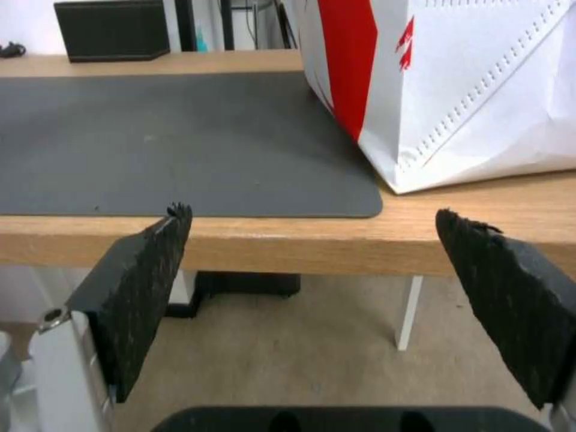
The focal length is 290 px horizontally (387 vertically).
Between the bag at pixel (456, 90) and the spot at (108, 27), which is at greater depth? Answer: spot at (108, 27)
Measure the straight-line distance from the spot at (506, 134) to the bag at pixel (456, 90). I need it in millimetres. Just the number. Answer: 55
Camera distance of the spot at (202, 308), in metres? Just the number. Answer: 1.194
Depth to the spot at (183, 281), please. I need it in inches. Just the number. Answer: 44.6
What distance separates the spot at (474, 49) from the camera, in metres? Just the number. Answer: 0.203
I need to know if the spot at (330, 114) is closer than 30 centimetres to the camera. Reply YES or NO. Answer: NO
